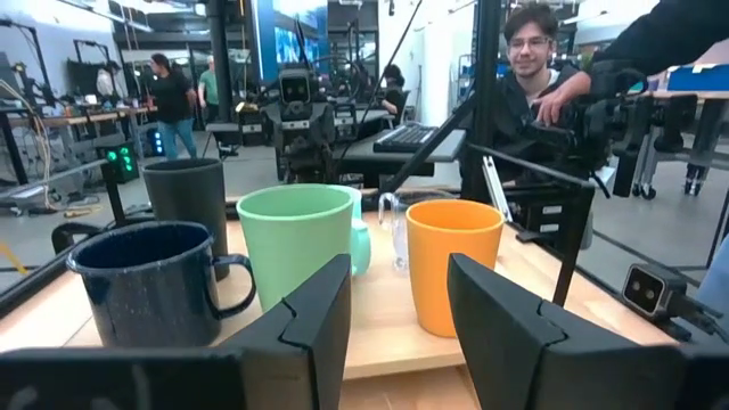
Depth estimate for point (183, 259), please.
0.264 m
the depth at point (95, 196)?
3.901 m
Which sits closer to the camera, point (141, 337) or point (604, 244), in this frame?
Point (141, 337)
What's the camera's distance to point (191, 264)?
0.271 m
